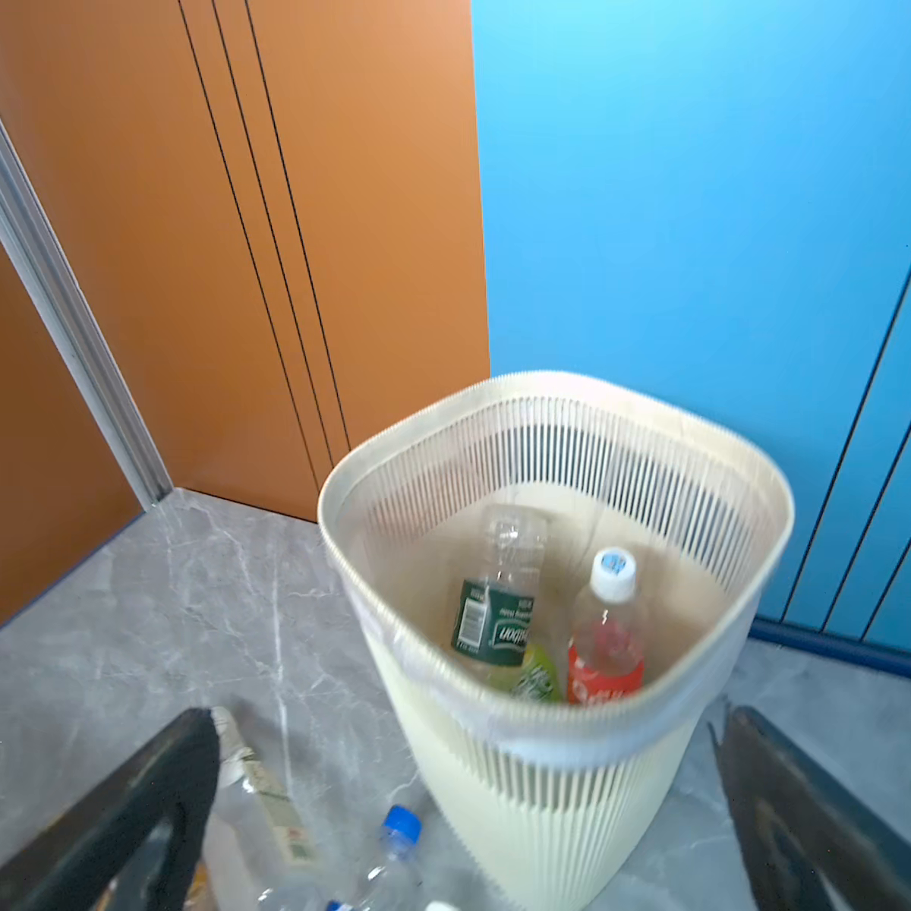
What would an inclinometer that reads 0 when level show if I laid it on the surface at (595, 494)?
about 83°
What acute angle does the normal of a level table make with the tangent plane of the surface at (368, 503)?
about 8°
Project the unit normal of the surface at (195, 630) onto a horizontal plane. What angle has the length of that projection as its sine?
about 0°
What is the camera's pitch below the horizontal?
about 35°
